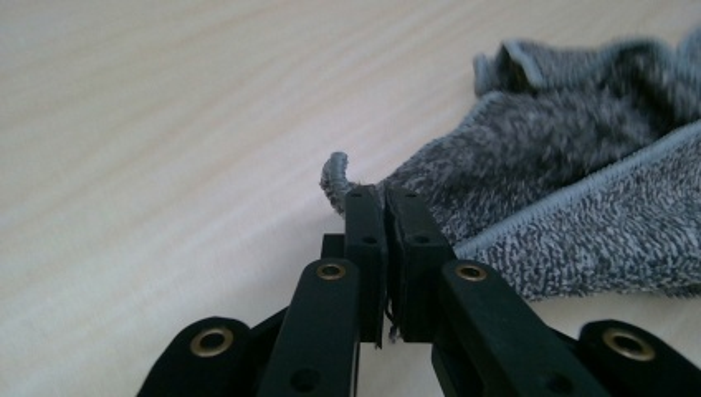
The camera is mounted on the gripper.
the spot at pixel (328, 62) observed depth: 22.1 centimetres
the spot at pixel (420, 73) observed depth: 22.0 centimetres
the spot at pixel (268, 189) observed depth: 17.0 centimetres
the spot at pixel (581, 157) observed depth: 17.2 centimetres
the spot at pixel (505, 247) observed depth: 11.6 centimetres
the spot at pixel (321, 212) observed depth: 16.6 centimetres
